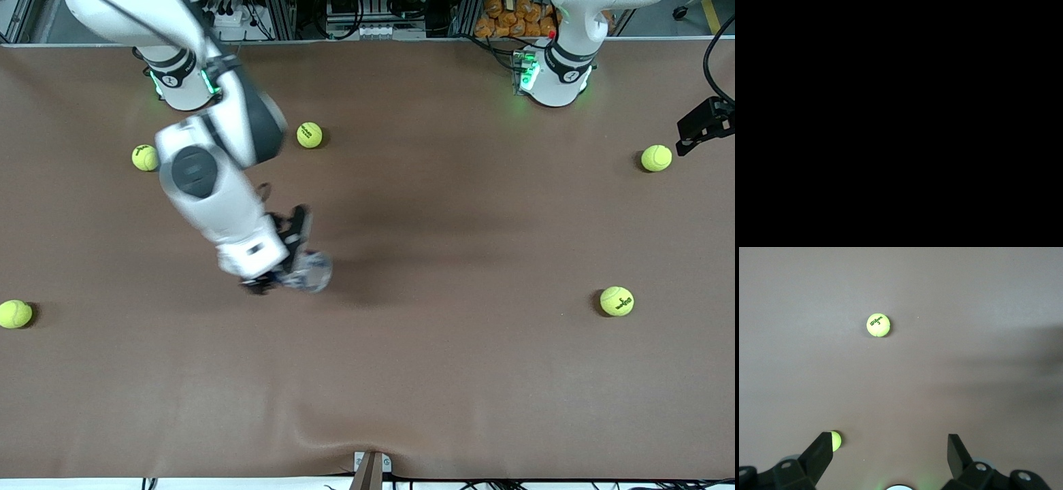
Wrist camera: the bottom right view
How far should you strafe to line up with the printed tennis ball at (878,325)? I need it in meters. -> Maybe 0.06 m left.
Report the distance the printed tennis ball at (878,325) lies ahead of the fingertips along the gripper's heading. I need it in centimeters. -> Roughly 42 cm.
